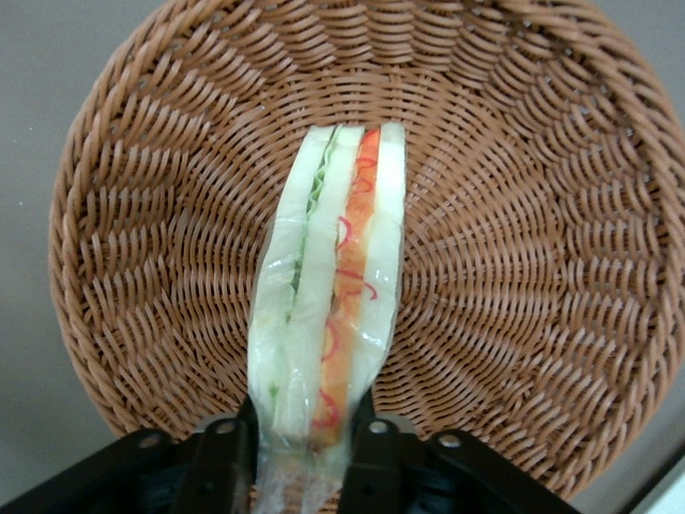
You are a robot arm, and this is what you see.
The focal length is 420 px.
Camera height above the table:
24 centimetres
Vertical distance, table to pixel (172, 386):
3 centimetres
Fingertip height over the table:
9 centimetres
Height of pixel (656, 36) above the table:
0 centimetres
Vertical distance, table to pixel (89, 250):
5 centimetres
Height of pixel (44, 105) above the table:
0 centimetres
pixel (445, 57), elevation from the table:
2 centimetres
